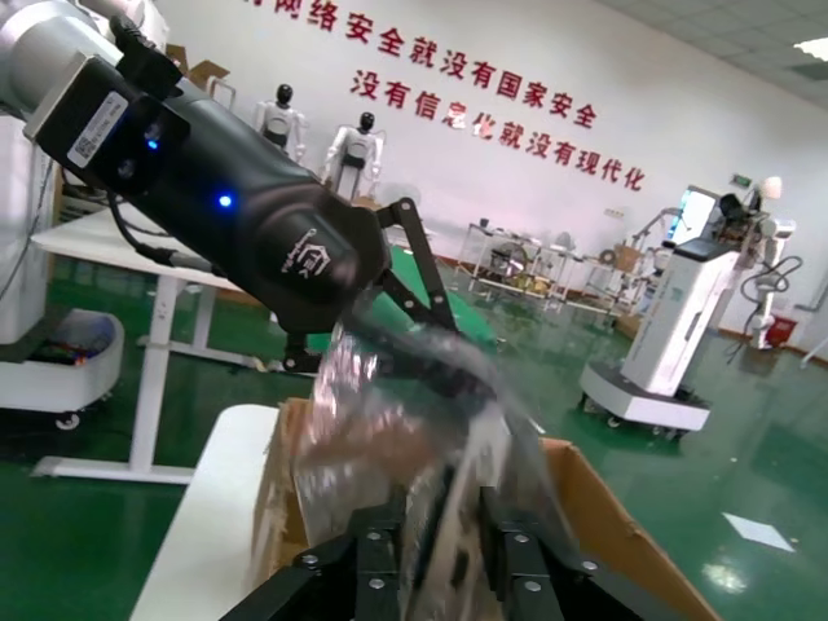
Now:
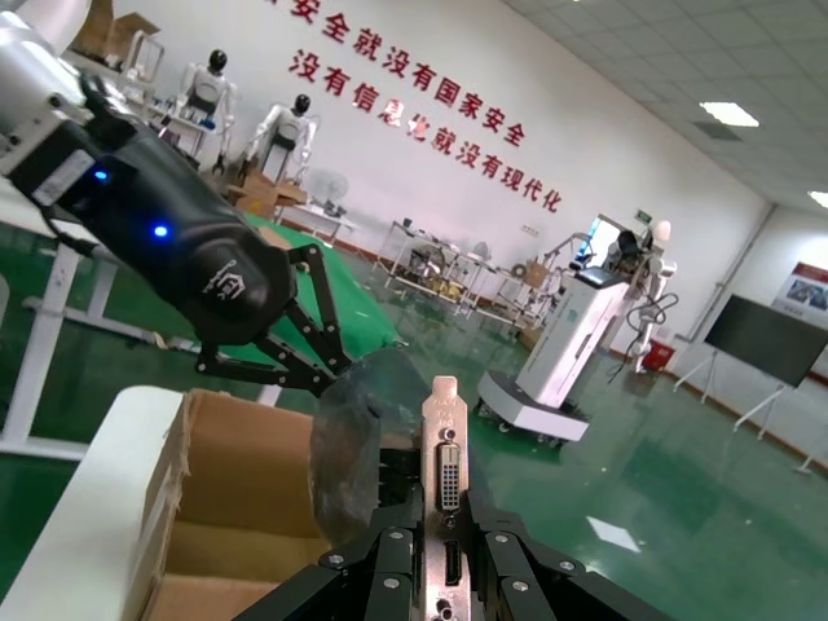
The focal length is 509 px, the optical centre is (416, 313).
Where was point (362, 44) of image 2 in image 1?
[418, 53]
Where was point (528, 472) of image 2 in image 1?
[647, 468]
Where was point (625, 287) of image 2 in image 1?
[735, 256]
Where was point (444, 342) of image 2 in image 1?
[536, 339]
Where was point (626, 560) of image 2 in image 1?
[776, 562]
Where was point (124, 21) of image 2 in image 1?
[198, 70]
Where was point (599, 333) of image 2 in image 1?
[710, 310]
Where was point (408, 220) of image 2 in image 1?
[484, 220]
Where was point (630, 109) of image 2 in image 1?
[712, 66]
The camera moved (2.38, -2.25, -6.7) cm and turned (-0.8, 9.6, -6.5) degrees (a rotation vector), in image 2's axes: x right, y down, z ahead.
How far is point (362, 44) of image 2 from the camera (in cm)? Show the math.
In image 1: (418, 53)
Lens distortion: small
With the camera's turn undone = (418, 53) rotated by (0.8, -9.6, 6.5) degrees = (362, 39)
Parallax in y = 39 - 44 = -5 px, too small to triangulate
Estimated depth: about 583.4 cm
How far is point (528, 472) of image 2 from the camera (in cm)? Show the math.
In image 1: (647, 468)
Lens distortion: small
With the camera's turn undone = (647, 468) rotated by (0.8, -9.6, 6.5) degrees = (533, 471)
Parallax in x = 533 - 528 = 5 px, too small to triangulate
Estimated depth: about 293.9 cm
